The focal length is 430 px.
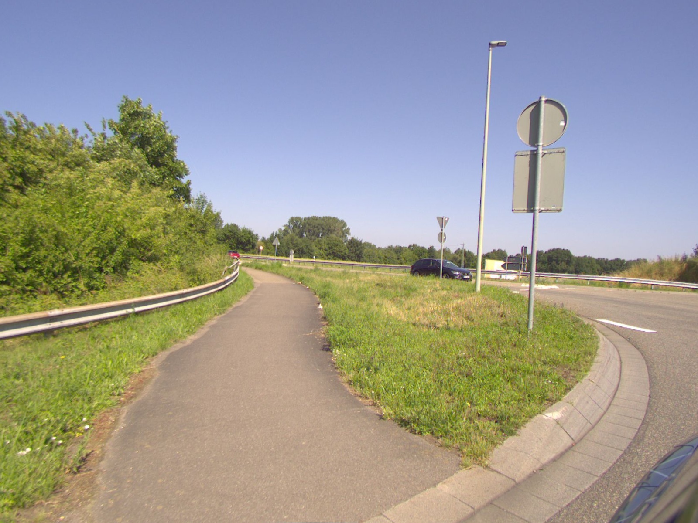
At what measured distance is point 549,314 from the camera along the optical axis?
31.3 feet

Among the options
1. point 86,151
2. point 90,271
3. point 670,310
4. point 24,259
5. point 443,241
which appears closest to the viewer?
point 24,259

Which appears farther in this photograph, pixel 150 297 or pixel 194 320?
pixel 150 297

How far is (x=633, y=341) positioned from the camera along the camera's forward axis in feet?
26.6

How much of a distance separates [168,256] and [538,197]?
10.9 m

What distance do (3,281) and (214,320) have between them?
13.7ft

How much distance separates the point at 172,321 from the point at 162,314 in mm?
901

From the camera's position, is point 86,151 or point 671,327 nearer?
point 671,327

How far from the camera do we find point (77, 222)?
10973mm

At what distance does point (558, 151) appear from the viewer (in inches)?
281

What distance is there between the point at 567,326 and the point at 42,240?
10584 millimetres

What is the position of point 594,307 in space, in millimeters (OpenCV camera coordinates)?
(7042, 1277, 13100)

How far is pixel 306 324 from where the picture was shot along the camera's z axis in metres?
8.91

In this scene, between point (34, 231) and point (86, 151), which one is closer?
point (34, 231)

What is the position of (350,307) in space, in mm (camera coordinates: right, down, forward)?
(16, 1185, 11560)

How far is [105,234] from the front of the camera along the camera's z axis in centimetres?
1037

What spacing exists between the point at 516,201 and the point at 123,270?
33.2ft

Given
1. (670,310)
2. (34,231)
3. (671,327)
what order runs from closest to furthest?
1. (34,231)
2. (671,327)
3. (670,310)

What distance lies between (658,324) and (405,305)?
6.53 meters

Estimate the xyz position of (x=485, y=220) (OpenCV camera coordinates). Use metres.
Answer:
(4.51, -1.31, 14.77)

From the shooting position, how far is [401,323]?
9731 millimetres

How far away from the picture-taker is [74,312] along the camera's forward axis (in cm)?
712

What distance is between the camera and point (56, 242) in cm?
877
